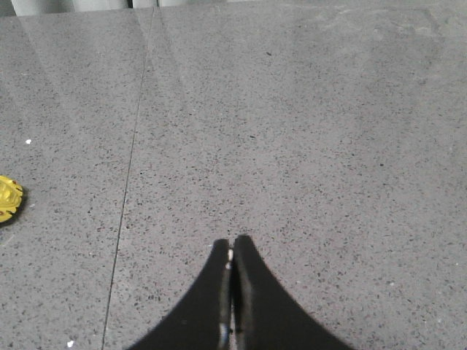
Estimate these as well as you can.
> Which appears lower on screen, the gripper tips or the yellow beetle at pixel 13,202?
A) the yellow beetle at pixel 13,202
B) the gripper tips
B)
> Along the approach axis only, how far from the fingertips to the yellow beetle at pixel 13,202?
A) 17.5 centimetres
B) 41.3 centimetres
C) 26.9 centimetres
A)
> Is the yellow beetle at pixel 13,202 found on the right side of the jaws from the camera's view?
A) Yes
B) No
B)
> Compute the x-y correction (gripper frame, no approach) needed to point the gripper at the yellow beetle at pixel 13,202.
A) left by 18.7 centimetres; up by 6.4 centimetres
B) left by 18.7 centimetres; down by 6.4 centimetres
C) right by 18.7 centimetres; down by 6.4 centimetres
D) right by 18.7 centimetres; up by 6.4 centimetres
B)
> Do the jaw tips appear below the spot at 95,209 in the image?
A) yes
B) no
A)
